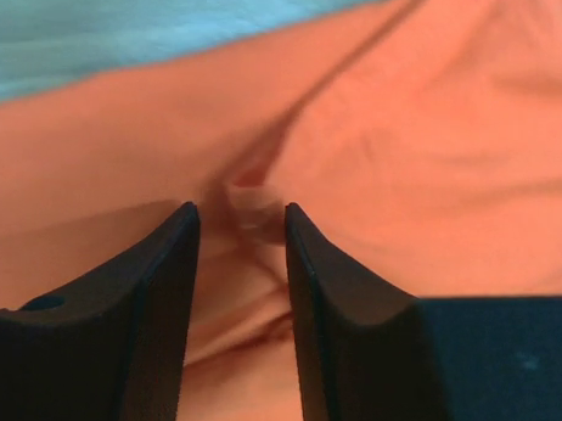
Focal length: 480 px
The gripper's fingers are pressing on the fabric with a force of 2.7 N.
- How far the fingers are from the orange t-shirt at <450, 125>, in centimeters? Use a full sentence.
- The separation between the fingertips and the orange t-shirt at <450, 125> measures 9.2 centimeters.
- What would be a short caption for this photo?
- Gripper pinching creased fabric
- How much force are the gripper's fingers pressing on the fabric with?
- 2.7 N
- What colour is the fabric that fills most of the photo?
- orange
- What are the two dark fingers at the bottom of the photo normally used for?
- gripping and picking things up
